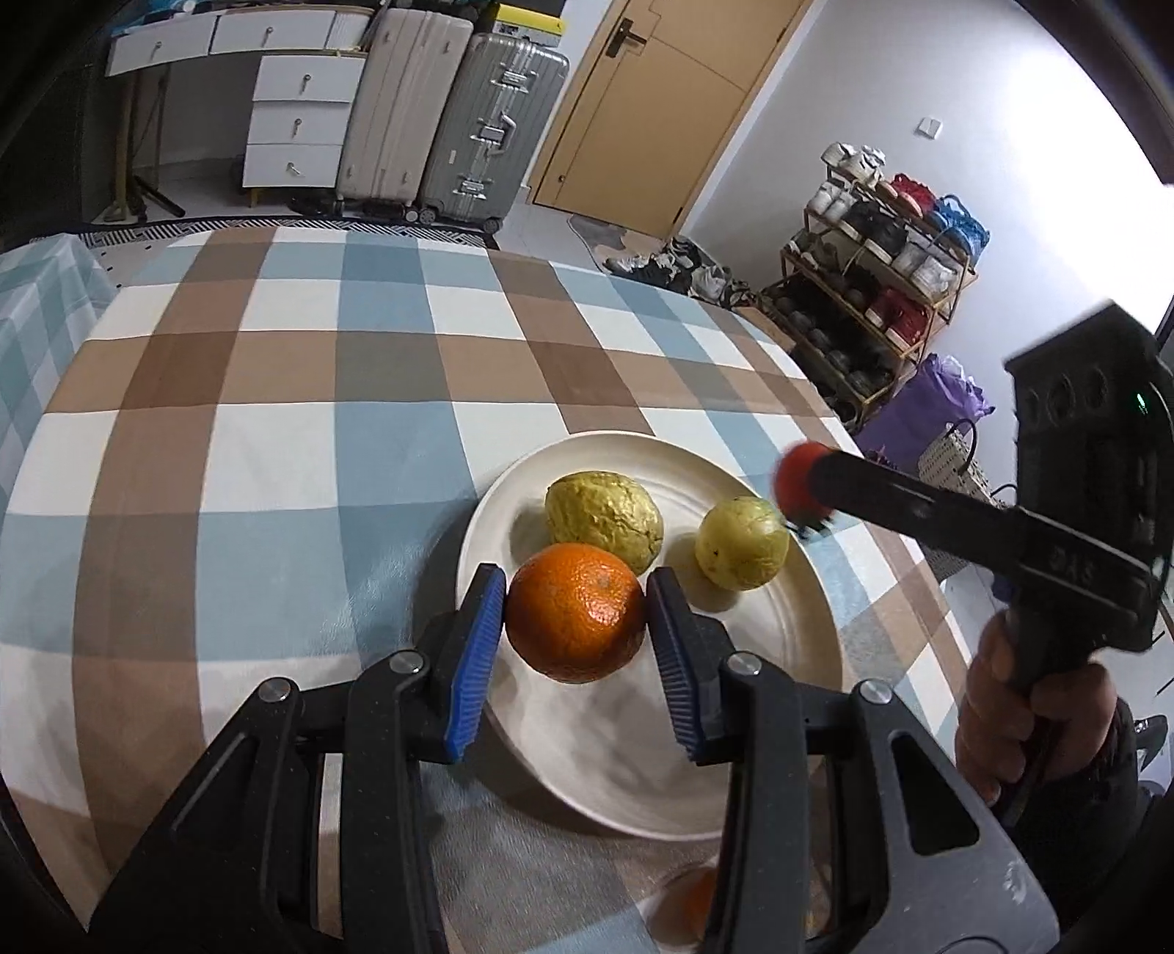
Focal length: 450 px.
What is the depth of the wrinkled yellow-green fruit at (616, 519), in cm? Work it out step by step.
Physical size ≈ 5.8 cm
Opposite edges: (546, 493), (663, 537)
Apparent size = √((663 − 546)² + (537 − 493)²) = 125 px
Depth = focal length × physical size / apparent size = 450 × 5.8 / 125 = 20.9 cm
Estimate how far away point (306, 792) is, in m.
0.050
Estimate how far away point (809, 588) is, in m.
0.255
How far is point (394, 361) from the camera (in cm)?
28.0
